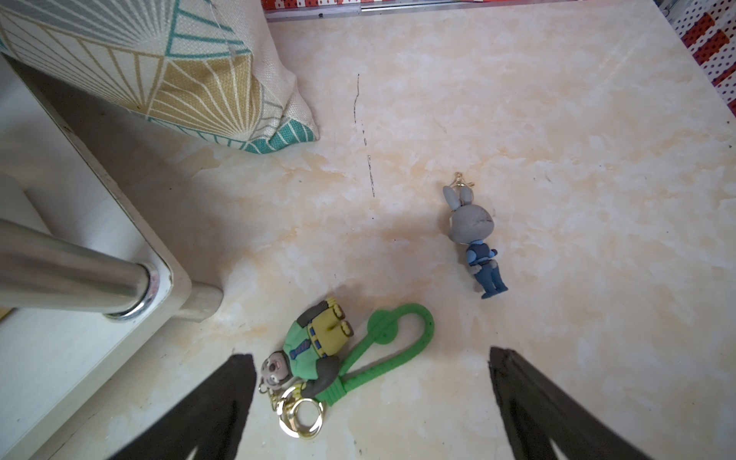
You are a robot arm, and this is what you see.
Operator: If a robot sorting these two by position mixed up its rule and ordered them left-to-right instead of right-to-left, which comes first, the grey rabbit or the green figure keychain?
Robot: The green figure keychain
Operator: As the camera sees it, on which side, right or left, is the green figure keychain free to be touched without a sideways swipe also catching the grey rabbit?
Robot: Left
